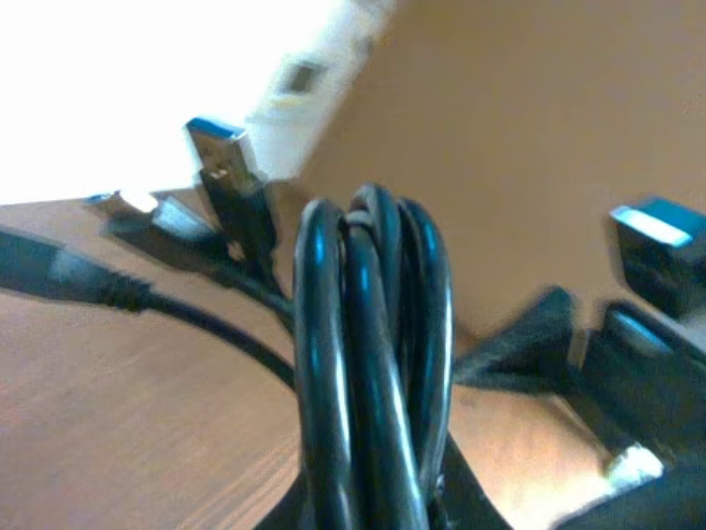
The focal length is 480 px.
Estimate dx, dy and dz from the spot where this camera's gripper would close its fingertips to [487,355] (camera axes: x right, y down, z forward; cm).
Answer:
(6.4, 1.5, 15.5)

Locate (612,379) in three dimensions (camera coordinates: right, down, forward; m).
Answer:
(0.133, 0.058, 0.231)

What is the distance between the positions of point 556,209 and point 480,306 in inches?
9.11

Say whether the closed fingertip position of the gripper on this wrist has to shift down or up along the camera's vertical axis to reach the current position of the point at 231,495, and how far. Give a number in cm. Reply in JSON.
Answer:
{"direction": "down", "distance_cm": 16.3}

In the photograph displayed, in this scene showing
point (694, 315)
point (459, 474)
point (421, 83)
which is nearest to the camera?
point (459, 474)

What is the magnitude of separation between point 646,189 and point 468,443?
1.641ft

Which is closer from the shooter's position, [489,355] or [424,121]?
[489,355]

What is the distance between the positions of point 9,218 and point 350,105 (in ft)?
2.04

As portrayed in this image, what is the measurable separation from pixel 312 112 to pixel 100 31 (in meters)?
0.45

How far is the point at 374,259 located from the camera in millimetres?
81

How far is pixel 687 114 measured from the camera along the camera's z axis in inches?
27.27

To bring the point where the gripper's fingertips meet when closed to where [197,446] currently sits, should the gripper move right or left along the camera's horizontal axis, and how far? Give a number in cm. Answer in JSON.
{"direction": "left", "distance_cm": 14.5}

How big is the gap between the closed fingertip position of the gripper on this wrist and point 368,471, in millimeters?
34

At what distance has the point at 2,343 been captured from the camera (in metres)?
0.42

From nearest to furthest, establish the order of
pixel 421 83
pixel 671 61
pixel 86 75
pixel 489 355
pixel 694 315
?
pixel 694 315 → pixel 489 355 → pixel 86 75 → pixel 671 61 → pixel 421 83

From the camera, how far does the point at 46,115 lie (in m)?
0.52

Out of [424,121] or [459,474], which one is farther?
[424,121]

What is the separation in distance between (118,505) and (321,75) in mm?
709

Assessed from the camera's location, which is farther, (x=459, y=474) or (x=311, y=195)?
(x=311, y=195)

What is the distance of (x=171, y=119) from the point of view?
0.66m

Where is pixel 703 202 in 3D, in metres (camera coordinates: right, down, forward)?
(0.557, -0.099, 0.702)

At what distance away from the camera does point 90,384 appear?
0.43 meters

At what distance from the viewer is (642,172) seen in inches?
29.04

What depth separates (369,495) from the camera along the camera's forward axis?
6.1 cm

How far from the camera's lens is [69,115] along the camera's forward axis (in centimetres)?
53.9

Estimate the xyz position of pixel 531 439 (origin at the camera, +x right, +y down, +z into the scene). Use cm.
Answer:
(28.8, 28.0, 73.9)

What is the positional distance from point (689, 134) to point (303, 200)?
2.267ft
